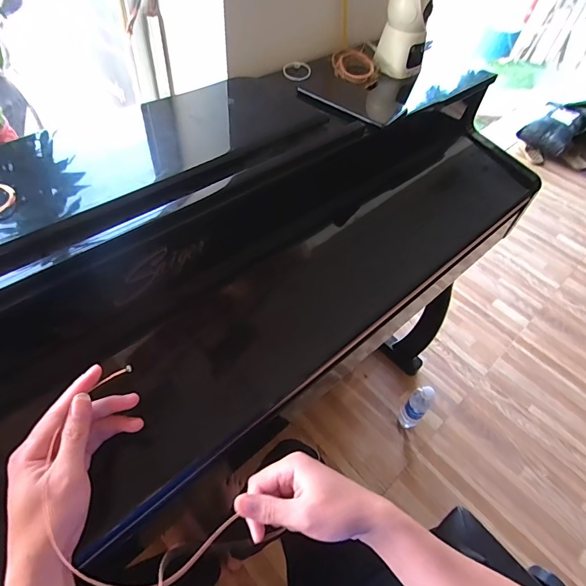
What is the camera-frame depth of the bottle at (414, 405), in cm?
114.6
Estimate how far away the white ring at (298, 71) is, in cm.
65.5
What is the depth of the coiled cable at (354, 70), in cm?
64.9
